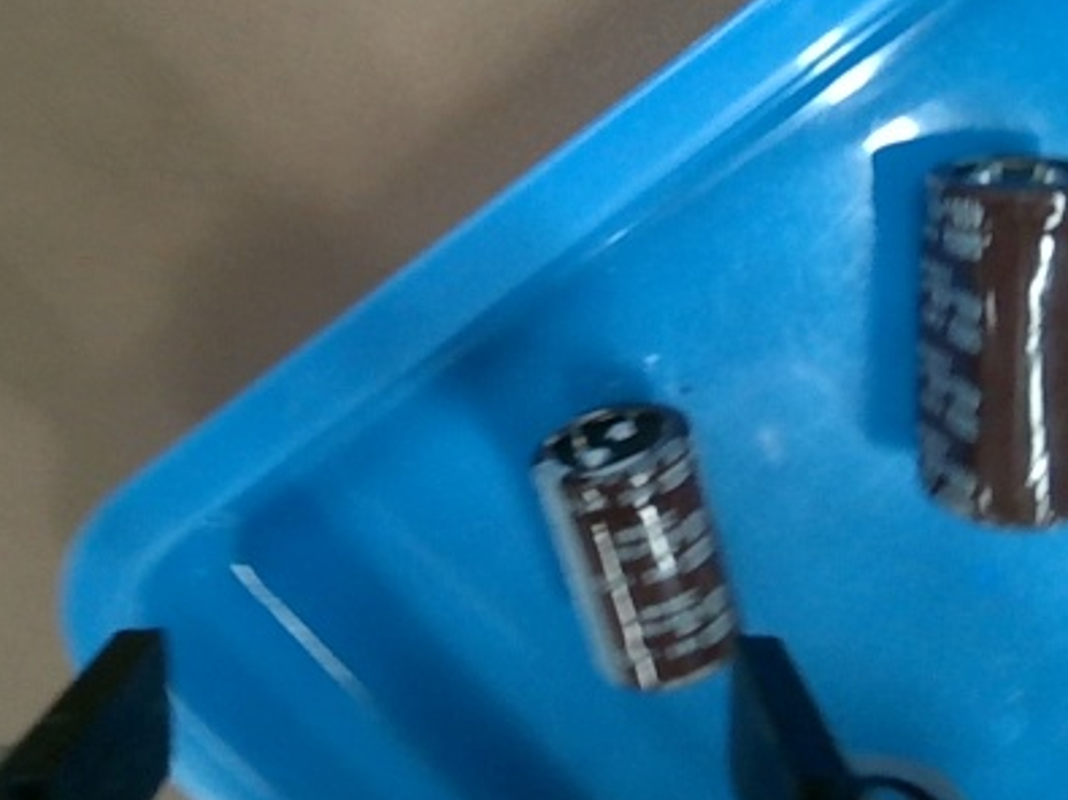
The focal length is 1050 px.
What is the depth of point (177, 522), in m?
0.183
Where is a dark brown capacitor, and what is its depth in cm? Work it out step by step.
Position in the image: (1020, 225)
Edges: (1005, 524), (1022, 157)
Size in pixels = √((1022 − 1005)² + (524 − 157)²) = 367 px
Real size ≈ 6.4 cm
Distance from the camera = focal length × real size / size in pixels = 1050 × 6.4 / 367 = 18.3 cm
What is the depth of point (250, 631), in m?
0.213
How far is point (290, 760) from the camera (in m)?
0.208
